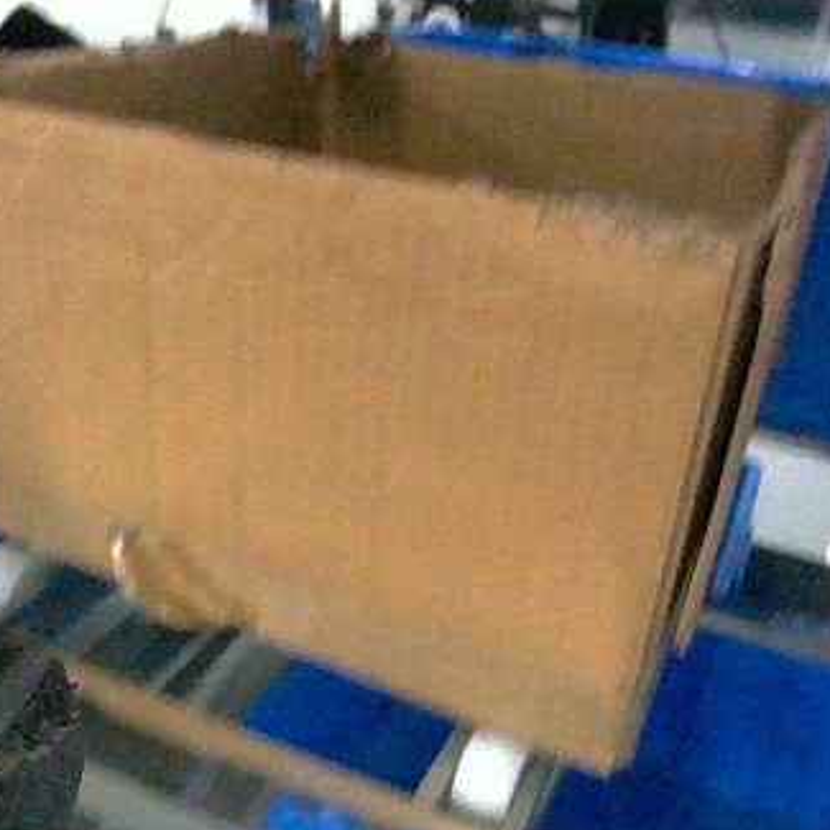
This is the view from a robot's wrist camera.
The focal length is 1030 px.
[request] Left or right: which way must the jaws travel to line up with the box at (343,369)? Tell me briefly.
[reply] Left.
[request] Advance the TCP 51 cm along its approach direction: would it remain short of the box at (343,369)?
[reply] no
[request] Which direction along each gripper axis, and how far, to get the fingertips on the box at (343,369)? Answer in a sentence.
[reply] The gripper should go 3.4 cm to the left, 6.7 cm down and 22.1 cm forward.
